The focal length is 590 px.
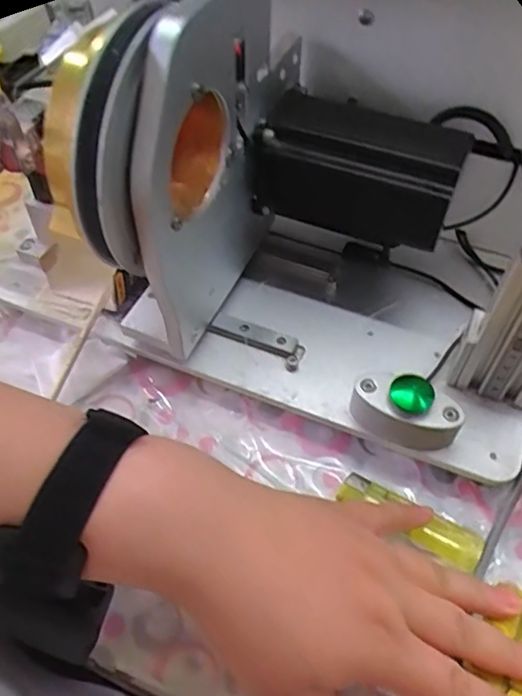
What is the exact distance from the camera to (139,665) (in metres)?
0.287

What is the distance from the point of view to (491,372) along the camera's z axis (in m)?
0.337

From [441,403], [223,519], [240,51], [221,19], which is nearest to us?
[223,519]

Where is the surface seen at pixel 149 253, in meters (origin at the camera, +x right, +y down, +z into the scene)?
(-0.054, -0.046, 0.289)

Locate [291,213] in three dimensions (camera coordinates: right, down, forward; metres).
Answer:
(0.021, -0.093, 0.413)

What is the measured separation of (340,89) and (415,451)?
0.233 m

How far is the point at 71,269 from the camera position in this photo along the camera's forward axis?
1.286 feet

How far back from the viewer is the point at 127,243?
27.6cm

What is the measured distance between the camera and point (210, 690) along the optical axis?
27.7 cm

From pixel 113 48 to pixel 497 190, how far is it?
0.840ft

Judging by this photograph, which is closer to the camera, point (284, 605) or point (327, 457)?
point (284, 605)

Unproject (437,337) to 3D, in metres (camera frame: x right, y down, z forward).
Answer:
(0.112, -0.006, 0.382)

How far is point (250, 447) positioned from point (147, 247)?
0.140m

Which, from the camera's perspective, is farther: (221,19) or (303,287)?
(303,287)

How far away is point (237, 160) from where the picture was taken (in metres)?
0.328

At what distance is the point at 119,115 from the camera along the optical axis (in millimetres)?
236

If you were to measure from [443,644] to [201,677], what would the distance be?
0.377 ft

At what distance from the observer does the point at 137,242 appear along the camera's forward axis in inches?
11.04

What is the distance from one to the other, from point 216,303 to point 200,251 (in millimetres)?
58

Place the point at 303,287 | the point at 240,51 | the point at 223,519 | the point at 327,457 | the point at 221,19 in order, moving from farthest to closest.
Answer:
the point at 303,287, the point at 327,457, the point at 240,51, the point at 221,19, the point at 223,519

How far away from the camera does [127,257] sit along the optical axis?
0.929 ft

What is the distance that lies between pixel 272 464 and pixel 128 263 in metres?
0.145

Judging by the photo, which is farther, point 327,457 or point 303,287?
point 303,287
